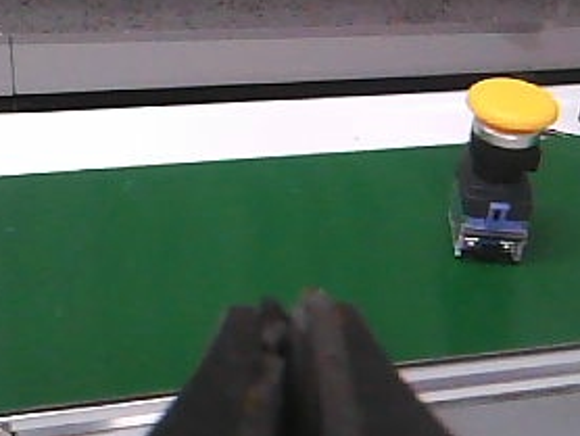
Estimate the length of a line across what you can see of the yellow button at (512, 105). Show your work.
Actual size ~ 3.7 cm
Edges: (470, 105), (558, 105)
Size in pixels = 558 - 470 = 88 px
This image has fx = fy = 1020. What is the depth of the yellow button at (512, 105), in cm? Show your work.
Distance = focal length * actual size / size in pixels = 1020 * 3.7 / 88 = 42.9 cm
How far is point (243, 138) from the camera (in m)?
0.657
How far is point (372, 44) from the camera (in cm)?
70.4
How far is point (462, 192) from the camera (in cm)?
44.6
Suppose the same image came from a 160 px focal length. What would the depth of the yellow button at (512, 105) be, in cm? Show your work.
Distance = focal length * actual size / size in pixels = 160 * 3.7 / 88 = 6.7 cm
